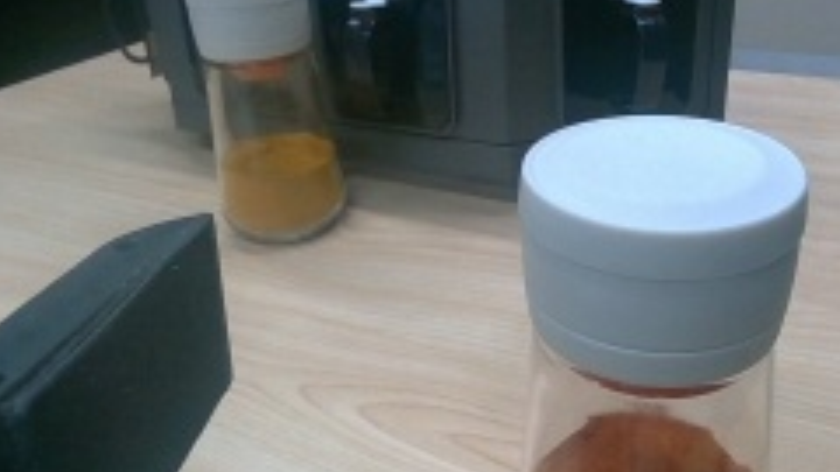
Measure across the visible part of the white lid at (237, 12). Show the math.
Physical size ≈ 5.7 cm
Endpoints: (190, 19), (304, 4)
Size in the image = √((304 − 190)² + (19 − 4)²) = 115 px
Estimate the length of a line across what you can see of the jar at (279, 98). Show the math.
Physical size ≈ 5.7 cm
Endpoints: (211, 111), (318, 92)
Size in the image = √((318 − 211)² + (111 − 92)²) = 109 px
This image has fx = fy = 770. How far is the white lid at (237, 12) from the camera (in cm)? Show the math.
Distance from the camera = focal length × physical size ÷ size in the image = 770 × 5.7 ÷ 115 = 38.2 cm
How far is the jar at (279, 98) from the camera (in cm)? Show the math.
Distance from the camera = focal length × physical size ÷ size in the image = 770 × 5.7 ÷ 109 = 40.3 cm
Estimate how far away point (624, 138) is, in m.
0.17
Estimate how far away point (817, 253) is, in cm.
39.8
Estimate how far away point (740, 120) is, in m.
0.58
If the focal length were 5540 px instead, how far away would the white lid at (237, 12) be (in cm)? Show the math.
Distance from the camera = focal length × physical size ÷ size in the image = 5540 × 5.7 ÷ 115 = 274.6 cm
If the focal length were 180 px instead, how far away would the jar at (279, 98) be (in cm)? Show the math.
Distance from the camera = focal length × physical size ÷ size in the image = 180 × 5.7 ÷ 109 = 9.4 cm
